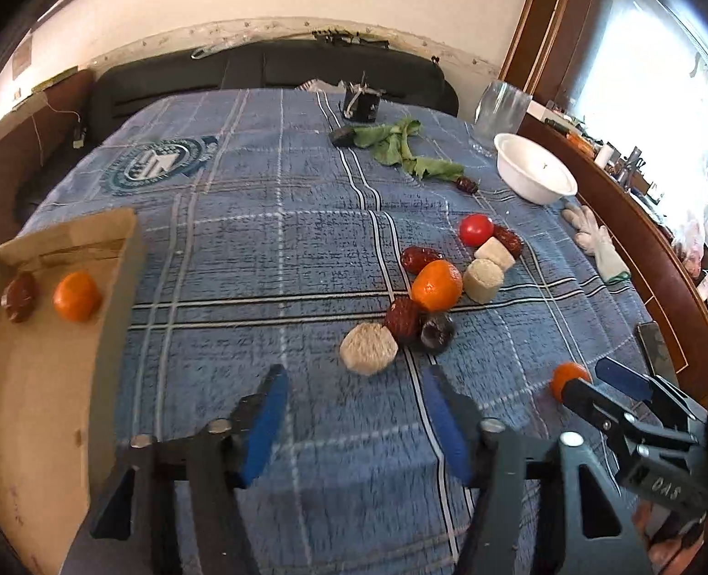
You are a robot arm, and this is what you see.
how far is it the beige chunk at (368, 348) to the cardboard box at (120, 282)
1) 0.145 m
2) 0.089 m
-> 1) 0.145 m
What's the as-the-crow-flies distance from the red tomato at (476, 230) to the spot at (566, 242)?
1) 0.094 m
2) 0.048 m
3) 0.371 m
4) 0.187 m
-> 4) 0.187 m
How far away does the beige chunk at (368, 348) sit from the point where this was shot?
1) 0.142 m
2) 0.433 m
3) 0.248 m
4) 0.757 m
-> 1) 0.142 m
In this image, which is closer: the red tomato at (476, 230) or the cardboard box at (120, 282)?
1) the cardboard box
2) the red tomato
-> 1) the cardboard box
